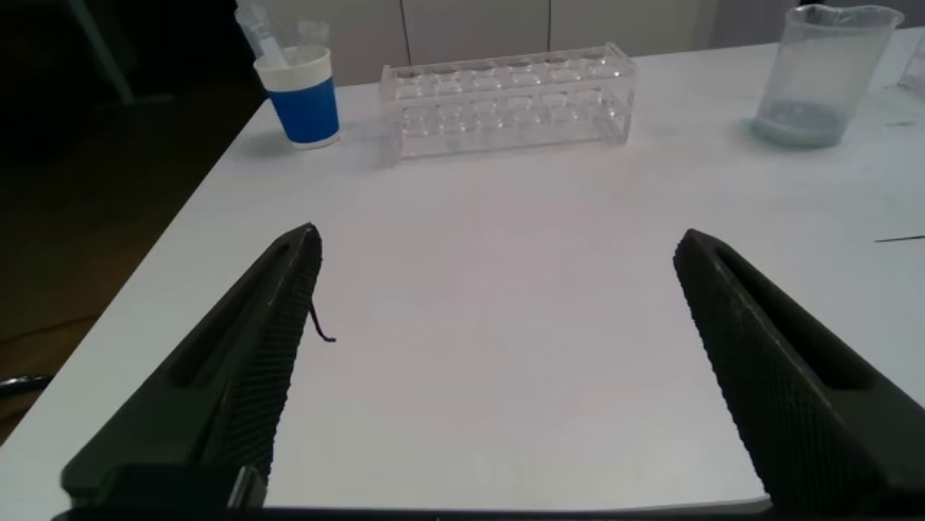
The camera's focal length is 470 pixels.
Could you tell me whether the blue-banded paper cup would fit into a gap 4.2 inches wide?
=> yes
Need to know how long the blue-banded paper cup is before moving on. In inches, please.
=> 4.0 inches
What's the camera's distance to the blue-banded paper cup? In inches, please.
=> 18.2 inches
